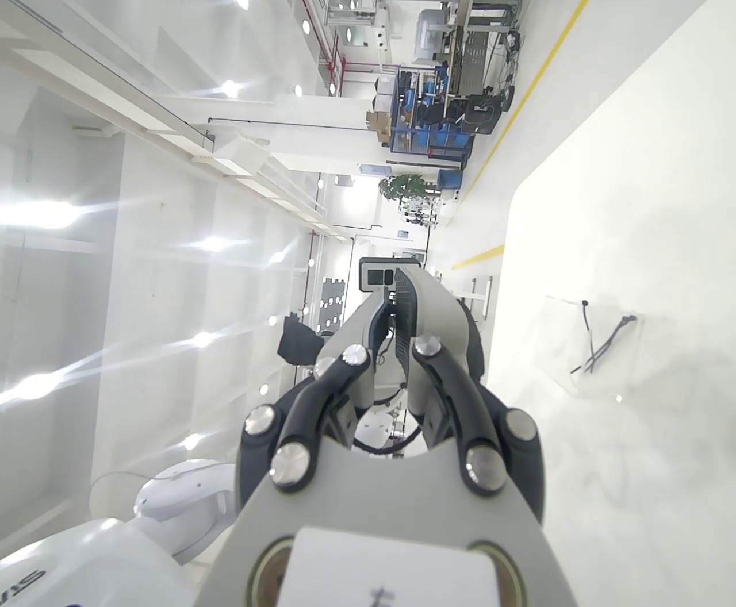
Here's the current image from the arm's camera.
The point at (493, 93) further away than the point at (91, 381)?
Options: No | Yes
No
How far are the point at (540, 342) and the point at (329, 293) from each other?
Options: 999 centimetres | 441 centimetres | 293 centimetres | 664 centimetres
999 centimetres
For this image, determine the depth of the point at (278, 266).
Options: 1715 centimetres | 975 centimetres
975 centimetres
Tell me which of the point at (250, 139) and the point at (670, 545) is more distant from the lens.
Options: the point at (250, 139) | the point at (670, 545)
the point at (250, 139)
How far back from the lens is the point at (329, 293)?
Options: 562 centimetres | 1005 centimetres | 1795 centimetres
1005 centimetres
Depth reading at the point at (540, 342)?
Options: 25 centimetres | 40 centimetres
40 centimetres
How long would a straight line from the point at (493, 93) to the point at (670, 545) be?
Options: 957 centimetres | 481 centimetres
481 centimetres
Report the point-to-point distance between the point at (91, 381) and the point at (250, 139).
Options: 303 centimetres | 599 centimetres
599 centimetres
